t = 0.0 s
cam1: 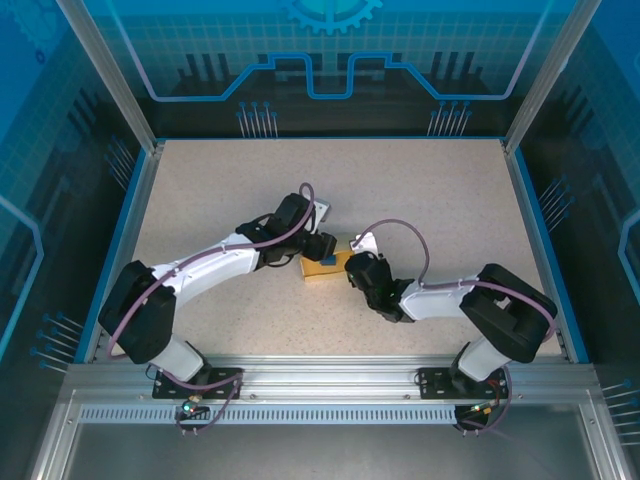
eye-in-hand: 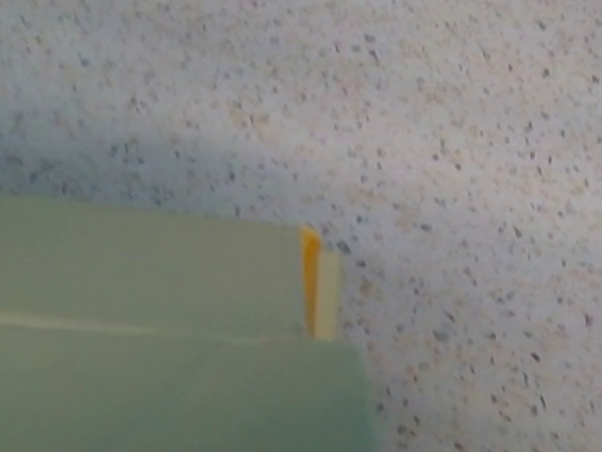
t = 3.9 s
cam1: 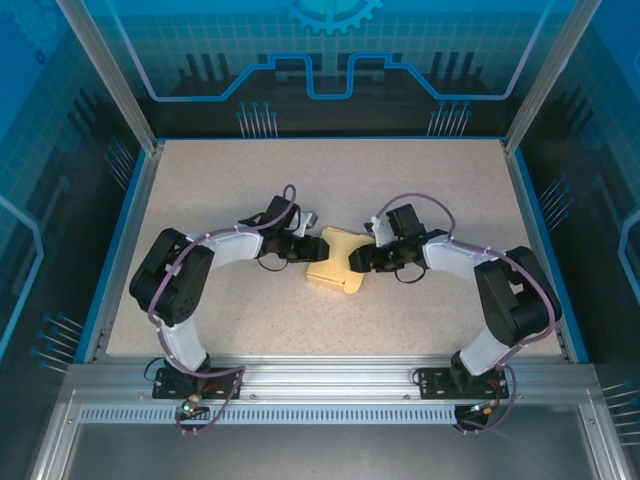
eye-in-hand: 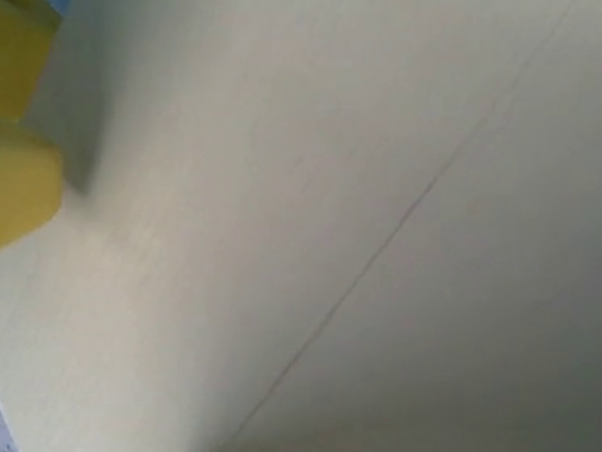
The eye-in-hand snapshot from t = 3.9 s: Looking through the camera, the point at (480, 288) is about 8.1 cm away.
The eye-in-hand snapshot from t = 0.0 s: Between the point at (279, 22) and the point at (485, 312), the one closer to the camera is the point at (485, 312).
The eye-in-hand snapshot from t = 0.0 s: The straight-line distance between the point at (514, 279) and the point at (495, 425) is 4.9 cm.
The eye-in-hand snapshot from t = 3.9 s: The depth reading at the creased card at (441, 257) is 8.4 cm.
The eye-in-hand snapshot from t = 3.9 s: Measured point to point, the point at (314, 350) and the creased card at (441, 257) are 2.4 cm apart.
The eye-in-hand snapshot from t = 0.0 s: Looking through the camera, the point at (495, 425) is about 16.5 cm away.
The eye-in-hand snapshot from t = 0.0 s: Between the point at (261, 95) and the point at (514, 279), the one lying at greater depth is the point at (261, 95).
